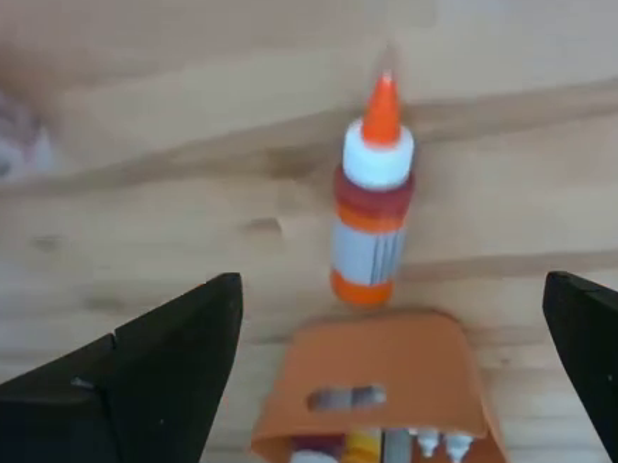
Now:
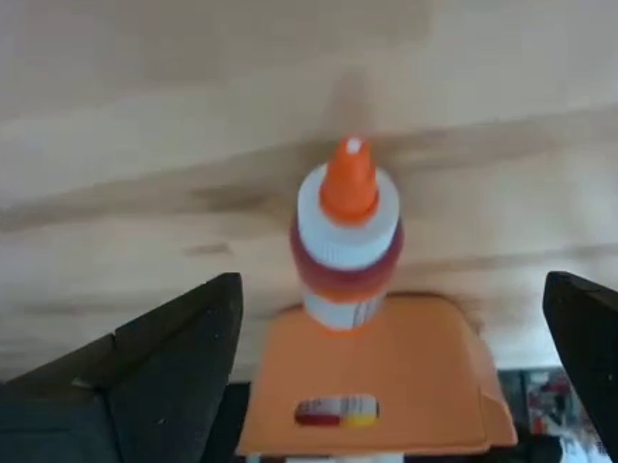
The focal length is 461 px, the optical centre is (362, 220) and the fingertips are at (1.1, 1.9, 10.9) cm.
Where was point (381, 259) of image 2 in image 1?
[401, 185]
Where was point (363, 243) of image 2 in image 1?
[388, 165]
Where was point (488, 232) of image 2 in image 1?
[487, 230]
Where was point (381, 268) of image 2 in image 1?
[401, 195]
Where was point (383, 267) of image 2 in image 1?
[403, 194]
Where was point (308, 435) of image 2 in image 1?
[319, 417]
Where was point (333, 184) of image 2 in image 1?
[371, 111]
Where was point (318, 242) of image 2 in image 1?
[355, 165]
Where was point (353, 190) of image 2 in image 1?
[385, 114]
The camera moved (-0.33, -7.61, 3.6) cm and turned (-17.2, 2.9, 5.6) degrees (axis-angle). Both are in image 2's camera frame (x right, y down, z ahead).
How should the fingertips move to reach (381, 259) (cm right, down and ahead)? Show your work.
Same point in image 1: (401, 185)
Lens distortion: small
Corrected for the turn = (401, 185) rotated by (17.2, -2.9, -5.6) degrees = (368, 36)
Shift in y = 36 - 259 = -223 px
Pixels from centre = 36 - 220 = -184 px
Depth = (focal length * move down - pixels from centre * move ahead) / shift = (461 * (-7.61) - (-184) * 3.6) / (-223) = (-3508.21 - (-662.4)) / (-223) = -2845.81 / (-223) = 12.8 cm
Right of the camera = (x - centre x) * depth / focal length = (381 - 362) * 12.8 / 461 = 0.5 cm
Down from the camera = (y - centre y) * depth / focal length = (259 - 220) * 12.8 / 461 = 1.1 cm
Offset = (right, down, depth) - fingertips = (0.5, 1.1, 12.8) - (1.1, 1.9, 10.9) = (-0.6, -0.8, 1.9) cm
Is that point where the fingertips would close? no
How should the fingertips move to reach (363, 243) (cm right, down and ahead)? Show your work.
Same point in image 1: (388, 165)
Lens distortion: small
Corrected for the turn = (388, 165) rotated by (17.2, -2.9, -5.6) degrees = (353, 14)
Shift in y = 14 - 243 = -229 px
Pixels from centre = 14 - 220 = -206 px
Depth = (focal length * move down - pixels from centre * move ahead) / shift = (461 * (-7.61) - (-206) * 3.6) / (-229) = (-3508.21 - (-741.6)) / (-229) = -2766.61 / (-229) = 12.1 cm
Right of the camera = (x - centre x) * depth / focal length = (363 - 362) * 12.1 / 461 = 0.0 cm
Down from the camera = (y - centre y) * depth / focal length = (243 - 220) * 12.1 / 461 = 0.6 cm
Offset = (right, down, depth) - fingertips = (0.0, 0.6, 12.1) - (1.1, 1.9, 10.9) = (-1.1, -1.3, 1.2) cm
Is that point where the fingertips would close? no
